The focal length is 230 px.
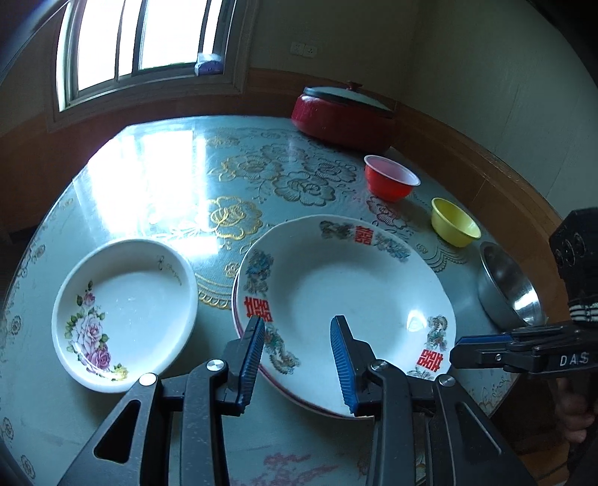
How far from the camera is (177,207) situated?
281 mm

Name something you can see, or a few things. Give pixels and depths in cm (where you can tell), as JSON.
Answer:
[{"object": "yellow bowl", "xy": [454, 222]}, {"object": "big plate", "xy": [348, 299], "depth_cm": 21.3}, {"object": "red bowl", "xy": [391, 180], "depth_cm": 35.3}, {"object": "flower plate", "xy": [125, 316], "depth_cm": 15.6}, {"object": "red pot", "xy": [344, 116], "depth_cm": 50.9}, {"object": "metal bowl", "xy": [510, 290]}]

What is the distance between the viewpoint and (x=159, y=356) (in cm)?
14.1

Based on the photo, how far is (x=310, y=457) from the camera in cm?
12.1

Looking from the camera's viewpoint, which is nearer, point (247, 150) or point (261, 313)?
point (261, 313)

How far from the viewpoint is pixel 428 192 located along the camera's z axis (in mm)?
499

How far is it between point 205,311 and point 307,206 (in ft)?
0.70

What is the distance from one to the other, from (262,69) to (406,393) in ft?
4.93

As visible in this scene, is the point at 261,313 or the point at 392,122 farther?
the point at 392,122

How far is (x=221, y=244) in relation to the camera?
0.819 feet

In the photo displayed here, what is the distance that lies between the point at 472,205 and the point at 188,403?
144.3cm

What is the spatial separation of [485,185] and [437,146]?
42.7 cm

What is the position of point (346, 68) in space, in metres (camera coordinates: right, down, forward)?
(0.320, -1.251, 1.079)

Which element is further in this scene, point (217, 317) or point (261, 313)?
point (217, 317)

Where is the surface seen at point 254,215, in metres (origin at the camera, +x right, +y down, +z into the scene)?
(-0.057, -0.060, 0.295)

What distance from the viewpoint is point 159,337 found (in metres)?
0.15

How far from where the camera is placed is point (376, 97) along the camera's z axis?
1271 mm

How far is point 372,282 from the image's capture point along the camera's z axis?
0.757 ft
